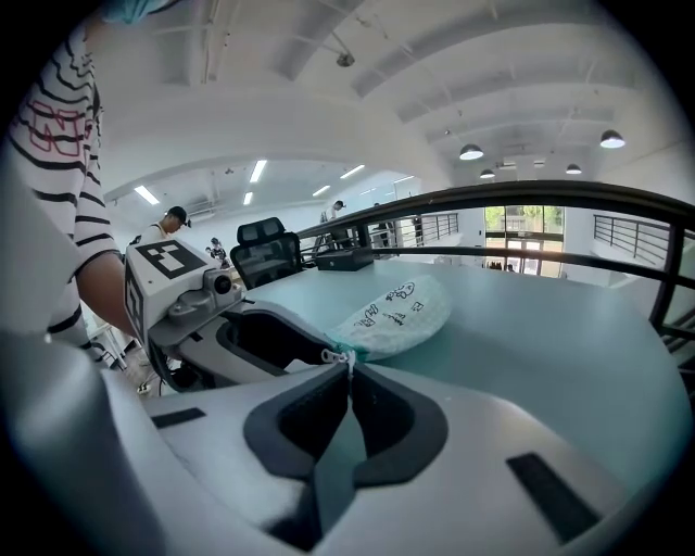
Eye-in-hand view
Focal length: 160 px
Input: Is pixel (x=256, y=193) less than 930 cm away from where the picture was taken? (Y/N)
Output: Y.
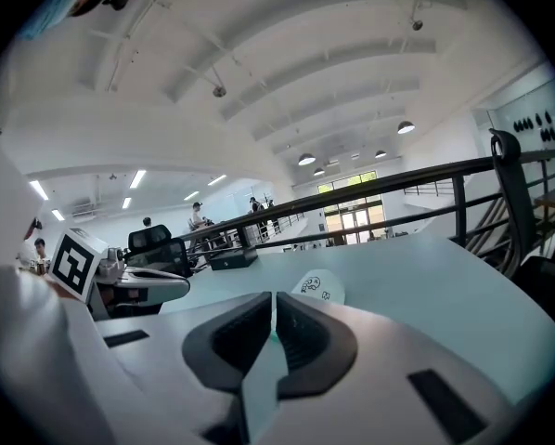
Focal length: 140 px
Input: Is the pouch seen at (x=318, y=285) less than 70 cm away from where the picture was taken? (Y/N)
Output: Y.
